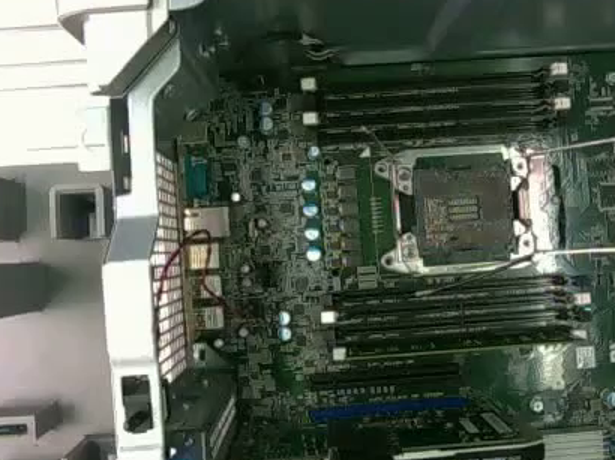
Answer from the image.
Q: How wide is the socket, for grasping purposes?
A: 5.8 centimetres
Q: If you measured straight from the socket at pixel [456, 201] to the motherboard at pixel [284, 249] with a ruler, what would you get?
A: 10.7 centimetres
